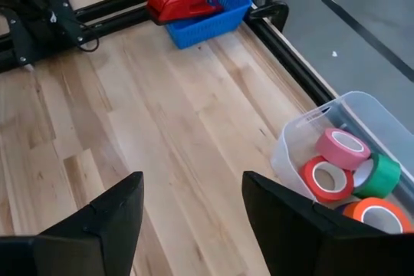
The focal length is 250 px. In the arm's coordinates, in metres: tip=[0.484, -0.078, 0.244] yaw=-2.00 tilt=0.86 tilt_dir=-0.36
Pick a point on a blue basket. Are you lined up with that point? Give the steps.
Blue basket: at (218, 21)
Where the gripper would land, going straight down: (197, 242)
Gap right in the image ~ 0.055 m
Gap up in the image ~ 0.361 m
Image right, in the arm's axes = (cos(yaw), sin(yaw)) = (cos(-2.00), sin(-2.00)) = (-0.416, -0.909)
Image up, in the arm's axes = (-sin(yaw), cos(yaw)) = (0.909, -0.416)
Move = gap right * image right + gap up * image up = 0.055 * (-0.416, -0.909) + 0.361 * (0.909, -0.416) = (0.305, -0.200) m
New position = tip + move = (0.484, -0.078) + (0.305, -0.200) = (0.789, -0.278) m
Distance to move = sqrt(0.305**2 + (-0.200)**2) = 0.365 m
Lined up (within 0.02 m)? 0.365 >= 0.02, so no
